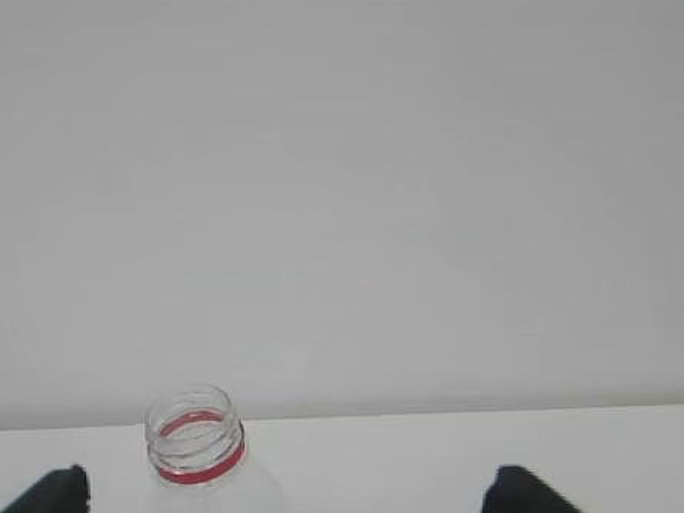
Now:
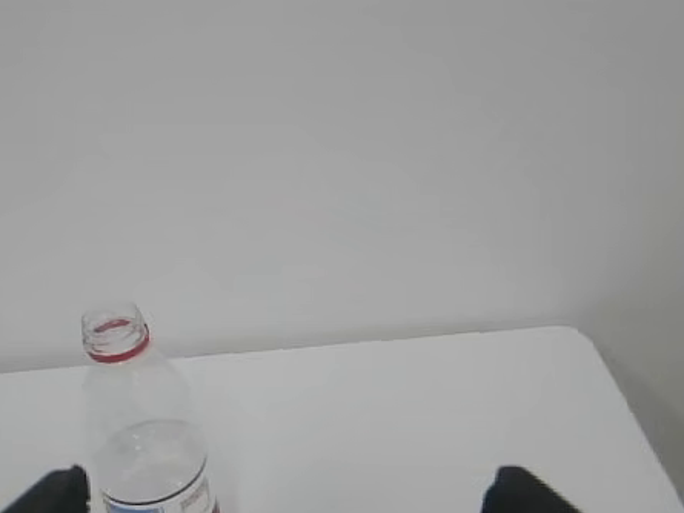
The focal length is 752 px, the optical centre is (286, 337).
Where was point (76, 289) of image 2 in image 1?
[159, 336]
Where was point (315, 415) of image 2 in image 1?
[453, 512]
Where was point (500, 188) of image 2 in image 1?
out of view
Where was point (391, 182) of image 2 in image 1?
[561, 210]
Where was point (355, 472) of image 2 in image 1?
out of view
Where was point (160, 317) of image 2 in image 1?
[257, 371]
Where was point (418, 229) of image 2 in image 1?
[593, 272]
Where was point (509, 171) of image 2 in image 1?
out of view
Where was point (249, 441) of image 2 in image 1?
out of view
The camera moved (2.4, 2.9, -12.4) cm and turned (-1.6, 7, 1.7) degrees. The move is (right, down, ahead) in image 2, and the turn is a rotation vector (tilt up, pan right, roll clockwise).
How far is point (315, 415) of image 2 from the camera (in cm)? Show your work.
Match in image 1: (453, 512)
Lens distortion: small
With the camera's turn undone = (453, 512) rotated by (1.6, -7, -1.7) degrees = (363, 483)
Shift in y = 483 − 415 = 68 px
Pixels from centre = 483 − 337 = 146 px
Depth = (focal length × move down − pixels from centre × move ahead) / shift = (752 × 2.9 − 146 × (-12.4)) / 68 = (2180.8 − (-1810.4)) / 68 = 3991.2 / 68 = 58.7 cm
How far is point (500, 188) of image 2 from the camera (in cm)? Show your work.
Match in image 1: out of view, so can't triangulate
Depth ≈ 60.4 cm
